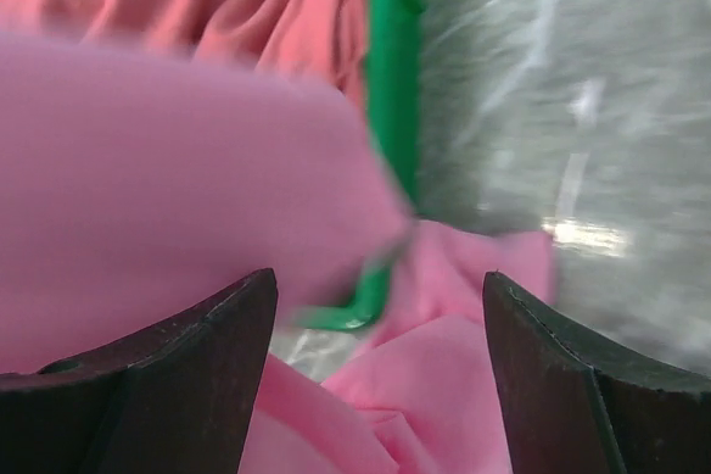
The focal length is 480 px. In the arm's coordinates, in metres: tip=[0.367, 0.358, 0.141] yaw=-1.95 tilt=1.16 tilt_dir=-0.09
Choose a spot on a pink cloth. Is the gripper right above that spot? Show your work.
Pink cloth: at (156, 180)
Spot straight below the gripper: (511, 298)
Gap right in the picture ≈ -0.029 m
Gap up in the picture ≈ 0.024 m
Picture right, in the arm's axes = (cos(yaw), sin(yaw)) = (cos(-1.95), sin(-1.95)) = (-0.370, -0.929)
Picture up, in the arm's axes = (-sin(yaw), cos(yaw)) = (0.929, -0.370)
Move = gap right × picture right + gap up × picture up = -0.029 × (-0.370, -0.929) + 0.024 × (0.929, -0.370) = (0.033, 0.018) m
Target = tip + move = (0.367, 0.358) + (0.033, 0.018) = (0.400, 0.376) m
Distance to move = √(0.033² + 0.018²) = 0.038 m
Lined up (within 0.02 m)? 0.038 ≥ 0.02, so no
